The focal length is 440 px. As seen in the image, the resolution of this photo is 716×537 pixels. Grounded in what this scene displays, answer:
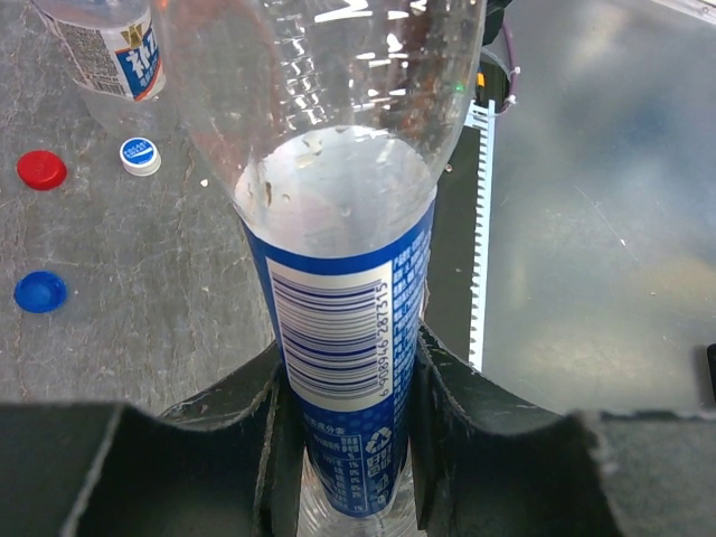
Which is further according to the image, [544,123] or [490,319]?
[544,123]

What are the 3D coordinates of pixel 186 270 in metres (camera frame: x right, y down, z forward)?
(-0.149, 0.000, 0.365)

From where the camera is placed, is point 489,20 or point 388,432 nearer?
point 388,432

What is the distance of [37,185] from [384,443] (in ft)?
1.236

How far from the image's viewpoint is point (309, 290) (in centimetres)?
7.5

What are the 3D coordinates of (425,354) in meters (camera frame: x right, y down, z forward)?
(0.015, 0.021, 0.108)

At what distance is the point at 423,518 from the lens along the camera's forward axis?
106 millimetres

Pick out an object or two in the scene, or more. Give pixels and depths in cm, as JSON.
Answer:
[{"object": "pale cap", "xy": [140, 154], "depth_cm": 37.0}, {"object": "blue-labelled bottle", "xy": [337, 324], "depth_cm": 7.9}, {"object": "red cap", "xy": [41, 170], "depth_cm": 34.8}, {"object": "blue cap", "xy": [39, 291], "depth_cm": 32.3}]

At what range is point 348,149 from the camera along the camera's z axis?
6.4 centimetres

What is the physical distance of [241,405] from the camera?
7.8cm

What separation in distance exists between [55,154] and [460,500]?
428mm

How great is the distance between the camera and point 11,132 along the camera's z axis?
362 mm

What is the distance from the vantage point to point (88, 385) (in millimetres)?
324

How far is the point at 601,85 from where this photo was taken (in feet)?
1.837

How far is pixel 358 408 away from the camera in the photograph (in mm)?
94

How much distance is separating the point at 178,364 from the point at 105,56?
223 mm

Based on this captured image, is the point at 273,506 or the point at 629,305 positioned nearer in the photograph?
the point at 273,506

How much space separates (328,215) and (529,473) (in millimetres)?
44
